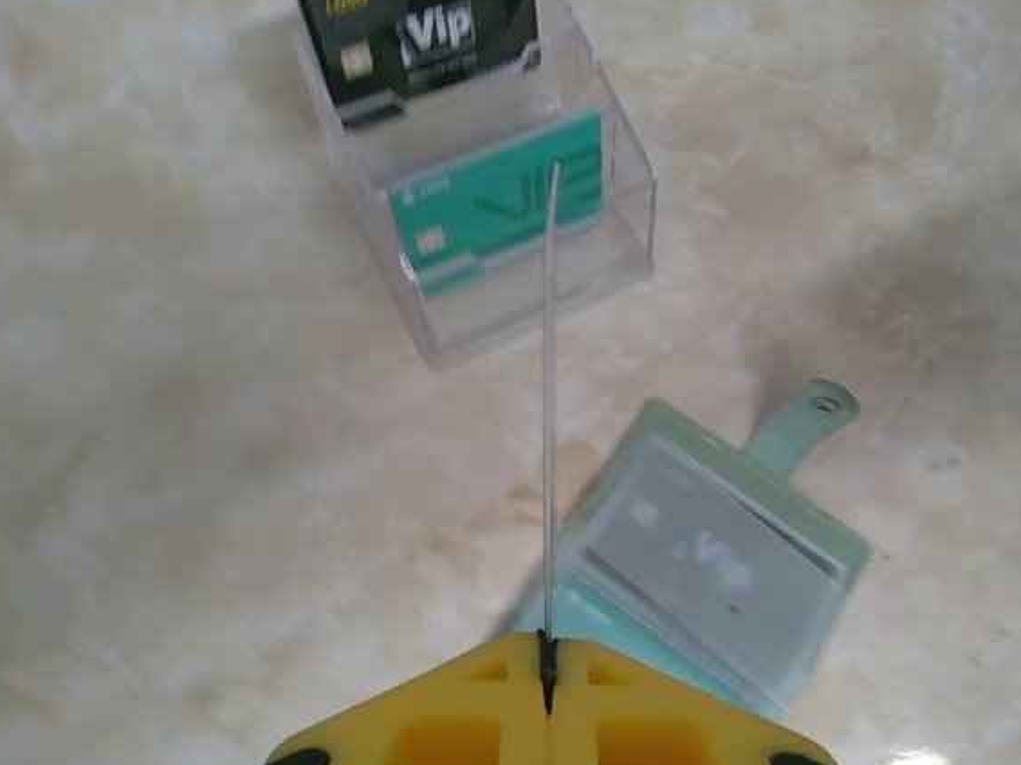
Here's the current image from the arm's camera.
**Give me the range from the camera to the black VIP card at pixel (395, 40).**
26.3 centimetres.

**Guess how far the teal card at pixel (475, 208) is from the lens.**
26.9 centimetres.

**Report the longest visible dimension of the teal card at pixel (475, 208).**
8.4 centimetres.

